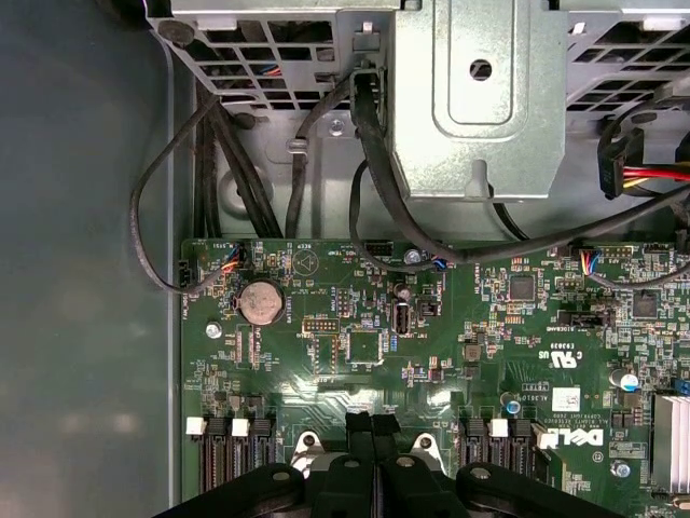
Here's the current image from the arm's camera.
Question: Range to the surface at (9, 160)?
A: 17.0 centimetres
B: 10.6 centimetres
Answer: B

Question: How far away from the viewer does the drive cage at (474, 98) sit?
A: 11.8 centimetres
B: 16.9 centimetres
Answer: A

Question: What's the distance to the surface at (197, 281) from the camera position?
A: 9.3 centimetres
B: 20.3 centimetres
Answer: B

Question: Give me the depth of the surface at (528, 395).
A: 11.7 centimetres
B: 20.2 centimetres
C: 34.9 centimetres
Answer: B

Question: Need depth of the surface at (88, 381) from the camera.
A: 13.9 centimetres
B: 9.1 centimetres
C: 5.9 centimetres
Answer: A

